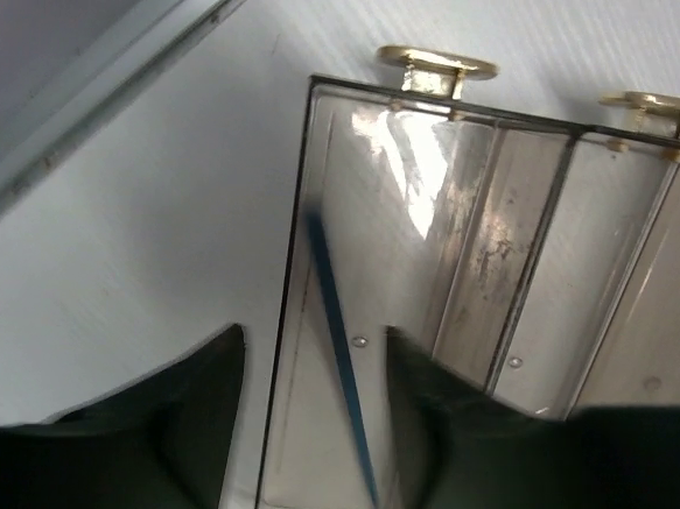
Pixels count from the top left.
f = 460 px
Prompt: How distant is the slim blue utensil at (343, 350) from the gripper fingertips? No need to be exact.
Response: about 0.08 m

